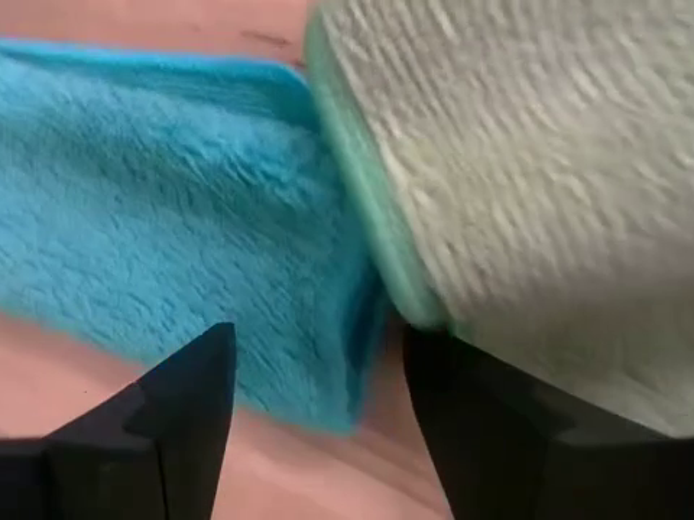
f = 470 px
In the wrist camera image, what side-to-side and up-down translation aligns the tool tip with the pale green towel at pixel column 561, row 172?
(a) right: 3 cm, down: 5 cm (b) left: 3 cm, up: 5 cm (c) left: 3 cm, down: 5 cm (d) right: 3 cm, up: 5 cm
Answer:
(d) right: 3 cm, up: 5 cm
